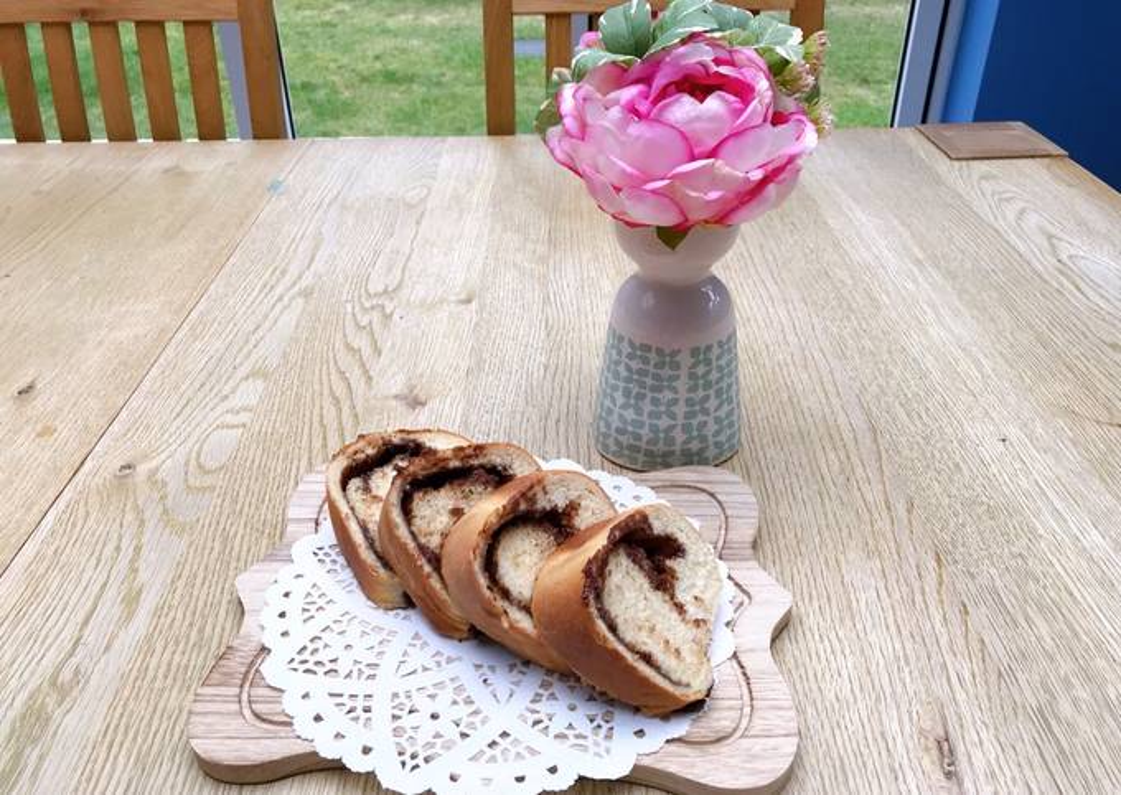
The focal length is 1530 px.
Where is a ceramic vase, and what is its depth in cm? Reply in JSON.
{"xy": [671, 355], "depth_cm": 76.2}
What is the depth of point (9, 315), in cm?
96.3
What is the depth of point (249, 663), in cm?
66.5
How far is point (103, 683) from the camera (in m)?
0.671
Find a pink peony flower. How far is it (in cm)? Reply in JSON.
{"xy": [684, 137], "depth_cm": 66.9}
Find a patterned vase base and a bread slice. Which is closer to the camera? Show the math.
Patterned vase base: at (668, 403), depth ≈ 77.5 cm
Bread slice: at (633, 607), depth ≈ 65.1 cm
Compare the depths: 65.1 < 77.5
Answer: bread slice
